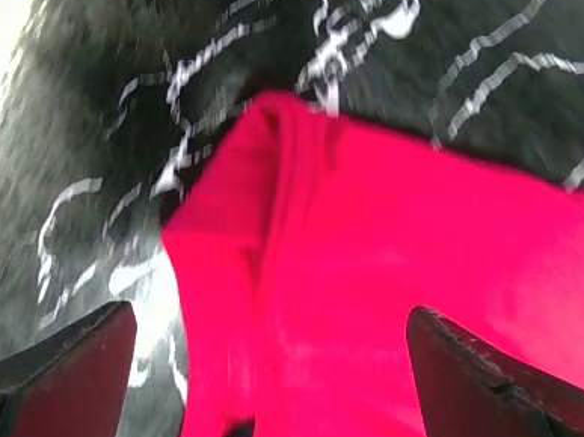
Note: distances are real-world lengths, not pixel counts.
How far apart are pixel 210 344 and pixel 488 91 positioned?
0.115m

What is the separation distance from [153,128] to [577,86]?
0.422ft

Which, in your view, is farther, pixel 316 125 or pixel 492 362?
pixel 316 125

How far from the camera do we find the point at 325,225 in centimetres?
17.5

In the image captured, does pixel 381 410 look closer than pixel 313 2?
No

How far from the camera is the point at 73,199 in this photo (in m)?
0.162

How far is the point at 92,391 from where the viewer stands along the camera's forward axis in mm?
115

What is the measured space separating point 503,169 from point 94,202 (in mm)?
125

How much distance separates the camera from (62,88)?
0.496ft

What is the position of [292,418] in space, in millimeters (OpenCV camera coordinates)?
(0, 69, 200)

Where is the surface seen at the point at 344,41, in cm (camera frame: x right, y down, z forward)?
(1.4, -4.8, 16.3)

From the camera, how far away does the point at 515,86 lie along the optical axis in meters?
0.179

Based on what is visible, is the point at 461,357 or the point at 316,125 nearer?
the point at 461,357

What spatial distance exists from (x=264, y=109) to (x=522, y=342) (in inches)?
5.02

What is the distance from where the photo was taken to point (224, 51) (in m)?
0.157

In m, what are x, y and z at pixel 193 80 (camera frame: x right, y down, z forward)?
(-0.026, -0.037, 0.158)

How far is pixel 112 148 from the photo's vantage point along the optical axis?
15.9 centimetres

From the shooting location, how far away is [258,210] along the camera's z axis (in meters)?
0.169

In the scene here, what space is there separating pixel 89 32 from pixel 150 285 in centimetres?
7.3

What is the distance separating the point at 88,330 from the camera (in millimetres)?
118

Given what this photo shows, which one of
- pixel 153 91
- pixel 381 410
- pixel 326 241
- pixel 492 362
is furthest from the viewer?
pixel 381 410

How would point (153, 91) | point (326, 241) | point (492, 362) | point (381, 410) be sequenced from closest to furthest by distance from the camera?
1. point (492, 362)
2. point (153, 91)
3. point (326, 241)
4. point (381, 410)

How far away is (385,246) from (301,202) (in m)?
0.030
